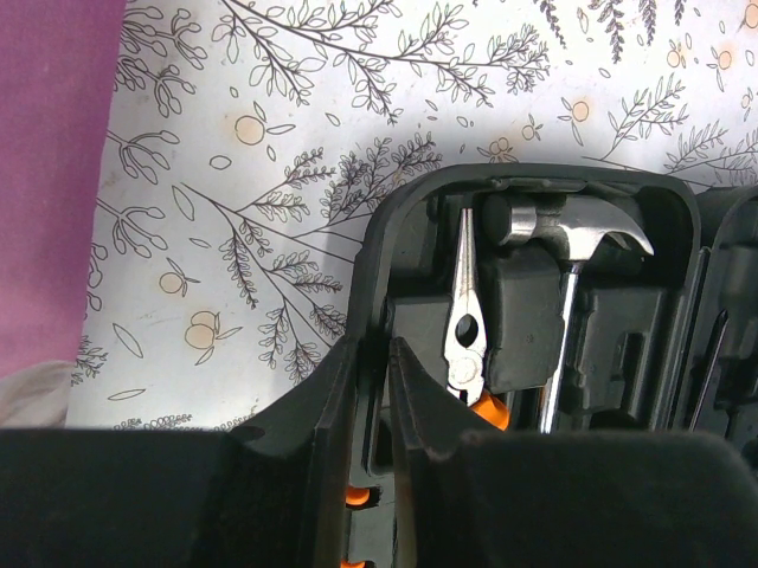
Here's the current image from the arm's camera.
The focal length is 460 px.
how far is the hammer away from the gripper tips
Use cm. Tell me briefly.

It's 8.8 centimetres.

